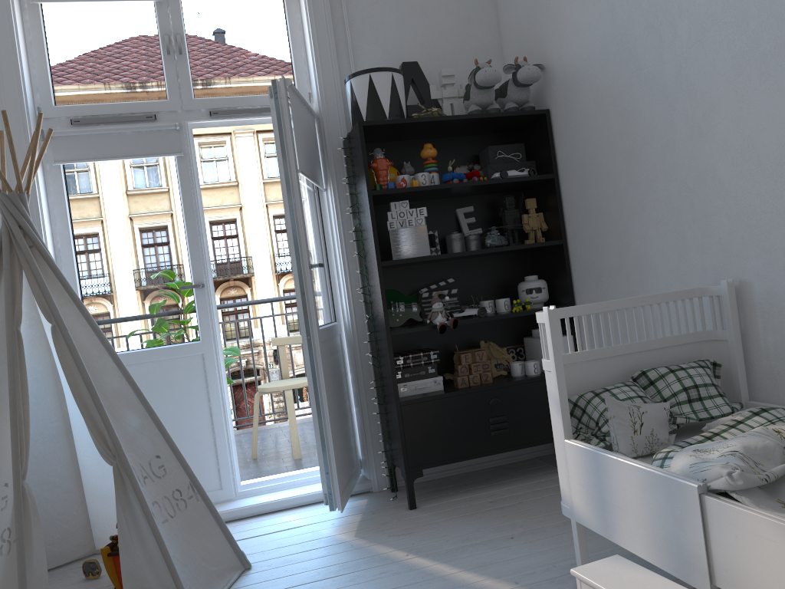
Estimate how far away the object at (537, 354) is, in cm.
325.8
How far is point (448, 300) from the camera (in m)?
3.225
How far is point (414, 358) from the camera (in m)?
3.096
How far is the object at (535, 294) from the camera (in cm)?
326.0
